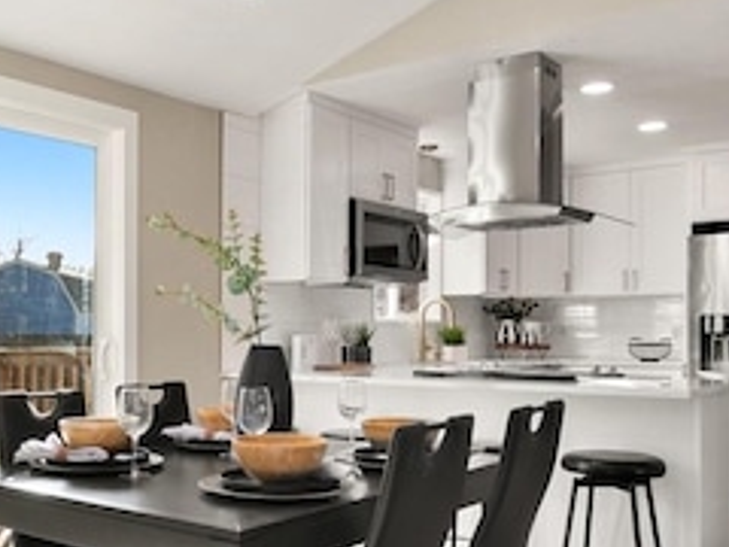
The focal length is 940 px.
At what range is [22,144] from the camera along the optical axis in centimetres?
382

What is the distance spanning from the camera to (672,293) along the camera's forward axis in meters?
6.43

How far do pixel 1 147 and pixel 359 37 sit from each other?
66.3 inches

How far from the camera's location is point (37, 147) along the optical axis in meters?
3.88

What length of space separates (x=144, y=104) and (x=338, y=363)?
1.83m

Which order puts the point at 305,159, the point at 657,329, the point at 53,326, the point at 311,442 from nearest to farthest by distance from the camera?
the point at 311,442
the point at 53,326
the point at 305,159
the point at 657,329

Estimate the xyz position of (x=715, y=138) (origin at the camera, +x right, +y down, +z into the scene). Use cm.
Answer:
(206, -80, 604)

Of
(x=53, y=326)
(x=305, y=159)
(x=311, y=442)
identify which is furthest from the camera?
(x=305, y=159)

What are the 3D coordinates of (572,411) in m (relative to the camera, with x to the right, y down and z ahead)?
(0.84, 0.58, 4.02)

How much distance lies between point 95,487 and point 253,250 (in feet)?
8.18

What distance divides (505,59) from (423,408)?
1.56 meters

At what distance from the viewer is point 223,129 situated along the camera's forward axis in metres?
4.71

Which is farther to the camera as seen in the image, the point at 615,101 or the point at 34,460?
the point at 615,101

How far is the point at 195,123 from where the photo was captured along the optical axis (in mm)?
4557

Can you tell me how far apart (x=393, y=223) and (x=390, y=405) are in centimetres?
125

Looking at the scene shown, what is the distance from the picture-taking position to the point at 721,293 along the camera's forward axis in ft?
20.0

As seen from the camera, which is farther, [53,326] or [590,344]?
[590,344]

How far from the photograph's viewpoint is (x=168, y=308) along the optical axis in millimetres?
4307

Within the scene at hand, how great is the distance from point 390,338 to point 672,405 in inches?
95.1

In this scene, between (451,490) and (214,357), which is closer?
(451,490)

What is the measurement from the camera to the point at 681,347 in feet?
21.6

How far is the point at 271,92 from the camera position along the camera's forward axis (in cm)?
467

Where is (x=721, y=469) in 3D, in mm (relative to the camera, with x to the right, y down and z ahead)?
(1439, 814, 4057)
